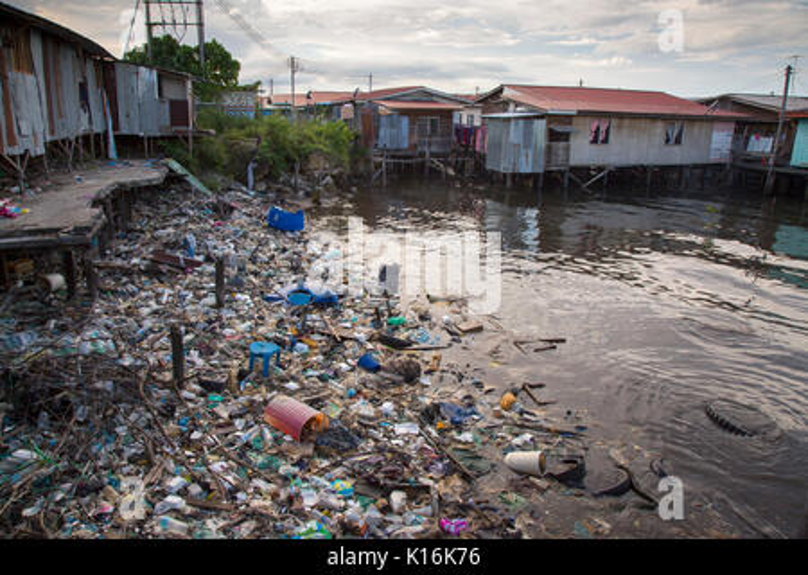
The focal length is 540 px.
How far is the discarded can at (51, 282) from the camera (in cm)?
702.0
